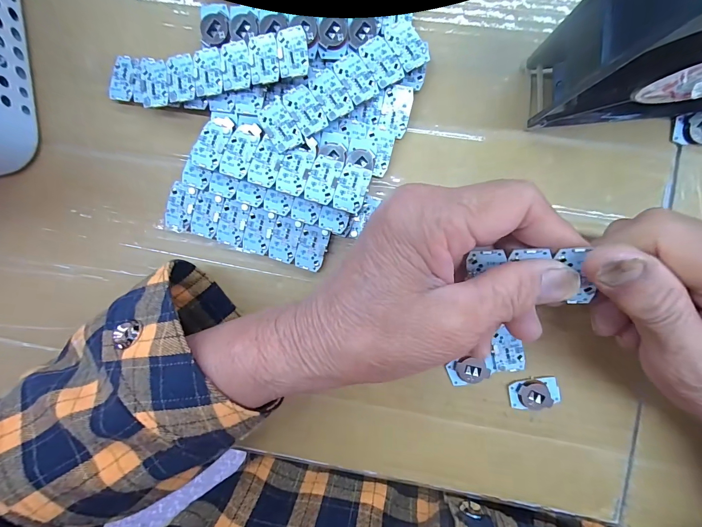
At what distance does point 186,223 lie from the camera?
0.21 meters

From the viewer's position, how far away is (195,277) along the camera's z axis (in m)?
0.21

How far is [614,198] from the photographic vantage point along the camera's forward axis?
0.661 ft

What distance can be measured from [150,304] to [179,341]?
1.23 inches

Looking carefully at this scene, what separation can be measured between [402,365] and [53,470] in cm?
17.0

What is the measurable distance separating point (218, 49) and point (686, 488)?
1.301 feet

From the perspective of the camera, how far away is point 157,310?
16.0 centimetres

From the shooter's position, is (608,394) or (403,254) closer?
(403,254)

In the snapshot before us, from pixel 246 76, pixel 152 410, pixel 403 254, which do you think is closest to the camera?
pixel 403 254

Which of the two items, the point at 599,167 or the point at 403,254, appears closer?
the point at 403,254

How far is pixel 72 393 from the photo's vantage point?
0.16 meters

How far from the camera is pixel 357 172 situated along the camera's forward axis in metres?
0.20

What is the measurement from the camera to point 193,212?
8.38 inches

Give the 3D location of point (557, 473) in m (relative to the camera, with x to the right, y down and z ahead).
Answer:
(0.131, 0.133, 0.207)

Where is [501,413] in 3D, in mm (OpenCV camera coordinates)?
(96, 96, 208)

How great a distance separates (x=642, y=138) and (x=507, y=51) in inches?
3.90

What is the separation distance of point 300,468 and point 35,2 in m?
0.37

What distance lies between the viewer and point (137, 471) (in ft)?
0.51

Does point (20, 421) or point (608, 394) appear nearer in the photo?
point (20, 421)

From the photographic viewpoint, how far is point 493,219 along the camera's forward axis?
0.13 metres

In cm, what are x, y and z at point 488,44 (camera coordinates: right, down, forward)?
(8.7, -13.8, 20.5)

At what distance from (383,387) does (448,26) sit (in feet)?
0.77

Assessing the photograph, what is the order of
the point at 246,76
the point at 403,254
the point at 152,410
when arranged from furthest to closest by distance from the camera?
1. the point at 246,76
2. the point at 152,410
3. the point at 403,254
